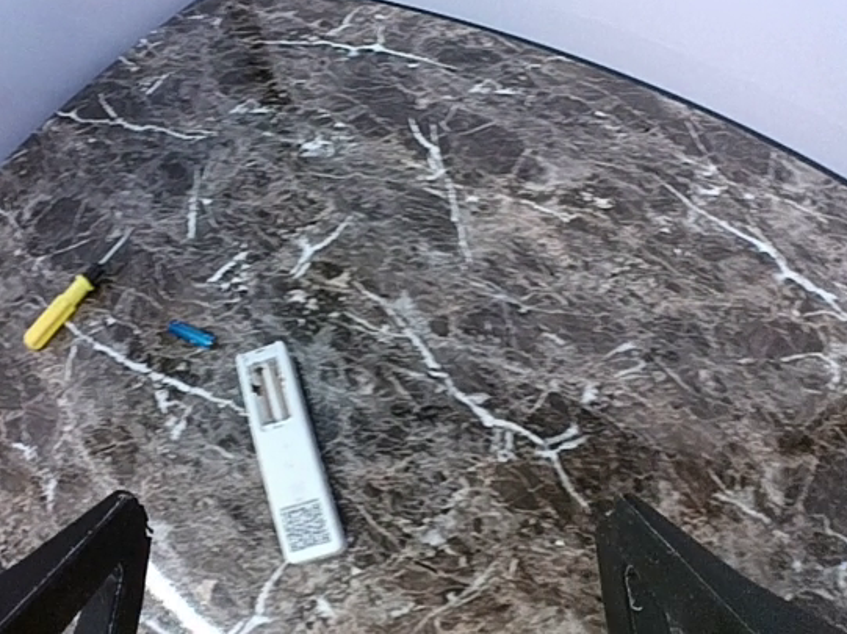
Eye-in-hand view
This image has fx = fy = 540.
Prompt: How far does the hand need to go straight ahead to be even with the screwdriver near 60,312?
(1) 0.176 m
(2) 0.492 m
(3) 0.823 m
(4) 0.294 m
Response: 4

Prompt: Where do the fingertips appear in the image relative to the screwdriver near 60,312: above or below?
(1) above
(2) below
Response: 2

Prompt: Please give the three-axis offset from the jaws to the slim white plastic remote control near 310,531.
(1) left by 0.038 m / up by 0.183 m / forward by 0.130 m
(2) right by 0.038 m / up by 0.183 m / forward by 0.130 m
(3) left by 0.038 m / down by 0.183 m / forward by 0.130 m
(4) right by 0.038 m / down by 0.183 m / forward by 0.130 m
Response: 3

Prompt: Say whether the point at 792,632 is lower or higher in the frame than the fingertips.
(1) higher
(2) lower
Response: 2

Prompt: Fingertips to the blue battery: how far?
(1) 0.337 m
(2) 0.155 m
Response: 1

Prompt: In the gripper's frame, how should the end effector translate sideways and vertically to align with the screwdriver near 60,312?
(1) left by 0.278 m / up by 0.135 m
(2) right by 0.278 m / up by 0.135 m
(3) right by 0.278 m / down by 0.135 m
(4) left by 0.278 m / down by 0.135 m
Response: 4

